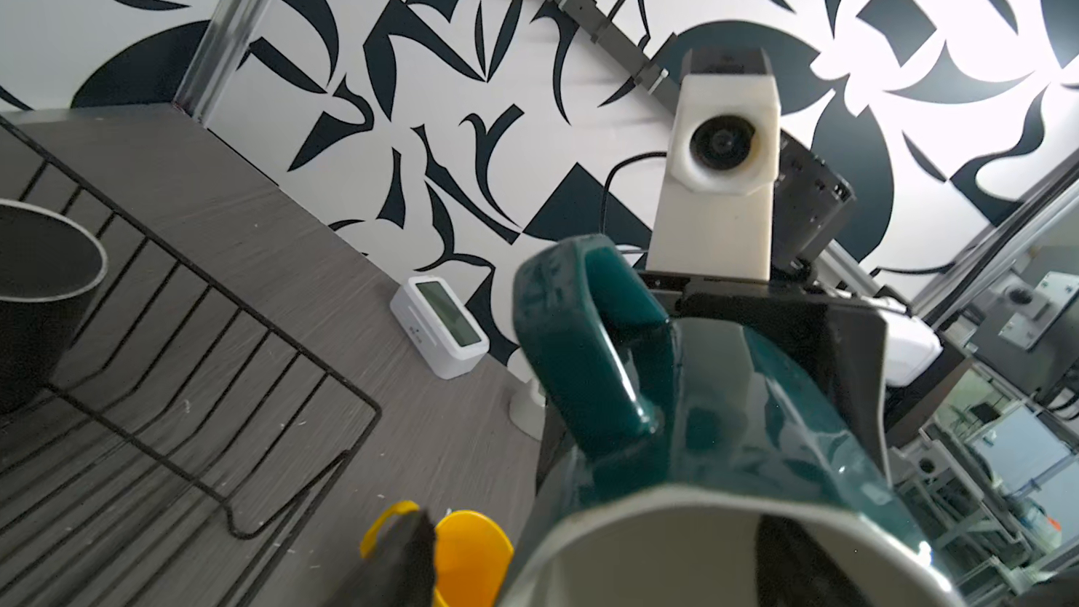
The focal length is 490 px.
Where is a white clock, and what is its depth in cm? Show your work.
Location: (444, 331)
Edges: (405, 281), (471, 368)
Size in the image = sqrt((471 - 405)^2 + (368 - 281)^2) = 109 px
Actual size: about 14.3 cm
Depth = focal length * actual size / size in the image = 490 * 14.3 / 109 = 64.3 cm
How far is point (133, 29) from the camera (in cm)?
57.0
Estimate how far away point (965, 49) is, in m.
0.65
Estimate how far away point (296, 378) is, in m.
0.49
